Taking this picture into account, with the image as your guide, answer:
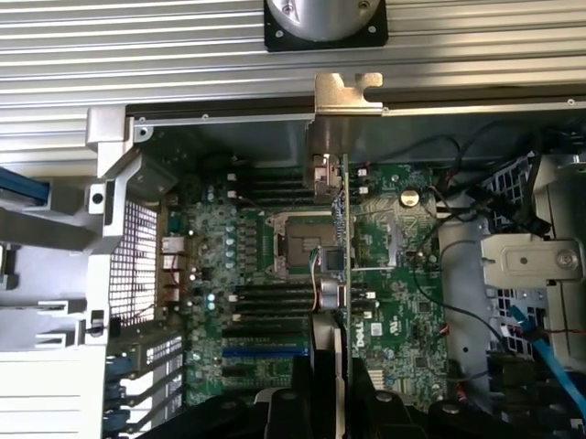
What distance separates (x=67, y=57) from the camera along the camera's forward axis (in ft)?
1.582

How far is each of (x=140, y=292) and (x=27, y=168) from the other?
26.6cm

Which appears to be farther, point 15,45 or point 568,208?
point 15,45

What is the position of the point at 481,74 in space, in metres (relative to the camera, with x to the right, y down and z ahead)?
(0.238, -0.188, 0.449)

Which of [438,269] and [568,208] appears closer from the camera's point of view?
[568,208]

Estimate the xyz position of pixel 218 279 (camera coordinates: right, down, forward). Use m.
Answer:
(-0.084, 0.063, 0.408)

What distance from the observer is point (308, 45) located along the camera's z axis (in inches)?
18.21

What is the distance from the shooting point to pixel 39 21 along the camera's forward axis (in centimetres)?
49.6

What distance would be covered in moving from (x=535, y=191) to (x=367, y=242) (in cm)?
16.6

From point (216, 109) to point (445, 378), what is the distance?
35.1 cm

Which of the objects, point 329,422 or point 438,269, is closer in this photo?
point 329,422

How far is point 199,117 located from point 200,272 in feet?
0.630

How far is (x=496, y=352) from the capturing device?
1.103 feet

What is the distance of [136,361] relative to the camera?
0.292 metres

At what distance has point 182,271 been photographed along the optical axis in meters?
0.404

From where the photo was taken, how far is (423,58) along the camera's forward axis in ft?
1.499

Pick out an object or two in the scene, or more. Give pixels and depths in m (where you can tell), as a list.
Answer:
- motherboard [403, 273]: 0.398 m
- gpu [346, 237]

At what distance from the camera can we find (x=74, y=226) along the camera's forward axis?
0.422 meters
